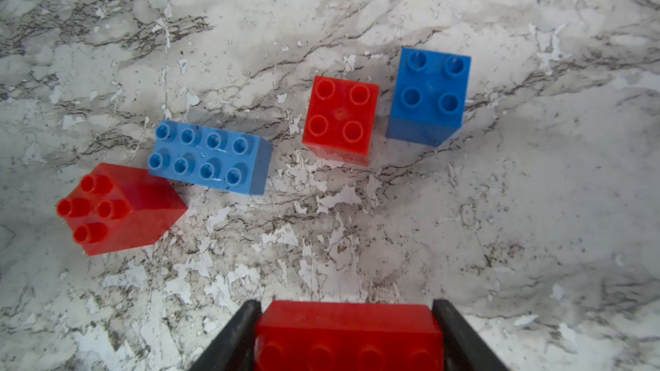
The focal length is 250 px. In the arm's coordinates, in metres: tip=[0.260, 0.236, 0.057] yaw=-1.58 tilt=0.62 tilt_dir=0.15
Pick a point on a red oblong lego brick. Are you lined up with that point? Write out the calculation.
Red oblong lego brick: pixel (348, 343)
Where the gripper would land if lowered straight down: (342, 317)
Error right in the picture ~ 0.005 m
Error up in the picture ~ 0.004 m
Picture right, in the arm's axes = (cos(yaw), sin(yaw)) = (cos(-1.58), sin(-1.58)) = (-0.009, -1.000)
Picture up, in the arm's axes = (-sin(yaw), cos(yaw)) = (1.000, -0.009)
Move = error right * picture right + error up * picture up = 0.005 * (-0.009, -1.000) + 0.004 * (1.000, -0.009) = (0.004, -0.005) m
New position = tip + move = (0.260, 0.236) + (0.004, -0.005) = (0.264, 0.231) m
Distance to move = sqrt(0.004**2 + (-0.005)**2) = 0.006 m
Lined up (within 0.02 m)? 0.006 < 0.02, so yes
